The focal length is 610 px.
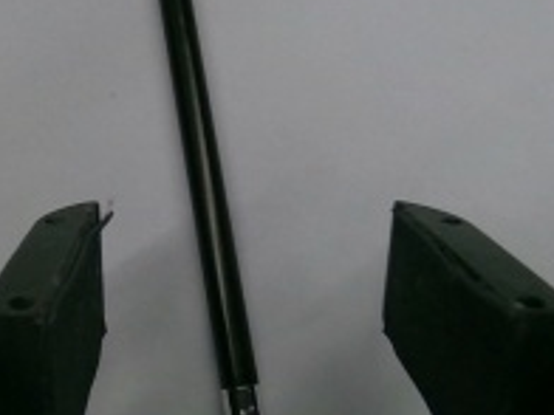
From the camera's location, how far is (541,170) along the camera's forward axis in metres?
0.133

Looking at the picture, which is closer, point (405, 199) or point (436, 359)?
point (436, 359)

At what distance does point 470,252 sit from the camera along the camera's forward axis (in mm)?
83

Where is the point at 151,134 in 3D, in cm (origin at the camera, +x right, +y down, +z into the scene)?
(-2.7, -1.6, 12.9)

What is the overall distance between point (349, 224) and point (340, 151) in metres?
0.016

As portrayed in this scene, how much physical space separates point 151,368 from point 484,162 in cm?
7.9

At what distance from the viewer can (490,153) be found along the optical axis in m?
0.133

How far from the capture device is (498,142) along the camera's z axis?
134 mm

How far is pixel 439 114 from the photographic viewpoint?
13.4 centimetres

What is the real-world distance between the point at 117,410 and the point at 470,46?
0.105 m

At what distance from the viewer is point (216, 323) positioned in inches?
4.69

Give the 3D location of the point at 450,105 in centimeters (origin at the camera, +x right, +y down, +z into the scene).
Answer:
(3.5, -2.1, 13.5)

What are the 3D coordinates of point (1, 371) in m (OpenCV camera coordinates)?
(-0.030, 0.018, 0.064)

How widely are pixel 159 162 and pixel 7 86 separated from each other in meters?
0.039

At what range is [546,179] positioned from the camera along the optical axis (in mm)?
133

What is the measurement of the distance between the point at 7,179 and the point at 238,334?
0.059m

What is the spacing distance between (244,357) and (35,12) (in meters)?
0.089

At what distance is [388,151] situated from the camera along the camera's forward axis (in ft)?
0.432

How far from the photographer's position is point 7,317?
63 millimetres

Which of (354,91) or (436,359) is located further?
(354,91)
